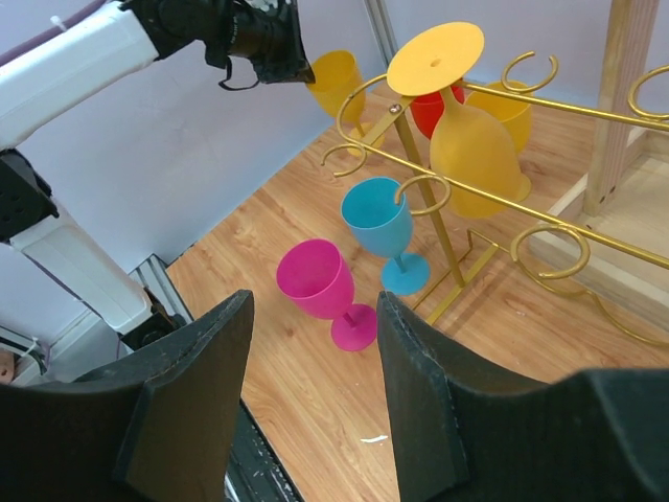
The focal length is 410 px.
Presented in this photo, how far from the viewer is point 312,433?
1.739ft

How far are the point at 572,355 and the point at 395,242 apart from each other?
0.791 feet

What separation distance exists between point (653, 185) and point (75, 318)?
105.6 cm

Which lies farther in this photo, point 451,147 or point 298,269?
point 298,269

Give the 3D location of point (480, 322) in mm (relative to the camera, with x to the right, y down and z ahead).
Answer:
(194, 97, 529)

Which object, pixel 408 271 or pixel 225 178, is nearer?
pixel 408 271

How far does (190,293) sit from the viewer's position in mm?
778

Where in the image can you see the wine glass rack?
(430,199)

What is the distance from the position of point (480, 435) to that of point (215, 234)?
2.764ft

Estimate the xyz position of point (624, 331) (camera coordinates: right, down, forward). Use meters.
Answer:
(0.332, 0.093, 0.455)

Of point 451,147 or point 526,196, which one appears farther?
point 526,196

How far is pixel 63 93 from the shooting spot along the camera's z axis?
391 mm

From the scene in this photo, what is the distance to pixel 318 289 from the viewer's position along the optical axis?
0.54 metres

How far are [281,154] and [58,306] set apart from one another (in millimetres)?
577

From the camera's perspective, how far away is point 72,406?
46mm

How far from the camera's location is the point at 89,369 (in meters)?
0.77

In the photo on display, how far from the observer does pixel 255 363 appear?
2.050ft

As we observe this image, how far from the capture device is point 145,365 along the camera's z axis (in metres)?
0.08
